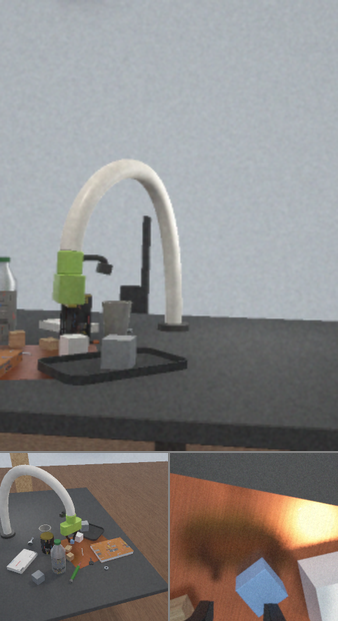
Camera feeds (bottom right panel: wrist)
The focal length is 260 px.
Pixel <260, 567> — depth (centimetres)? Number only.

15.6

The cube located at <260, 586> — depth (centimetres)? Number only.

15.1

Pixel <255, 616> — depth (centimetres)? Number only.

18.0

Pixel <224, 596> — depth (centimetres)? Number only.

17.5

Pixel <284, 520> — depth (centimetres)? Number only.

16.5

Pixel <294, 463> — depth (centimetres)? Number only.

15.7

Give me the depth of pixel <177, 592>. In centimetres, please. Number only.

17.3

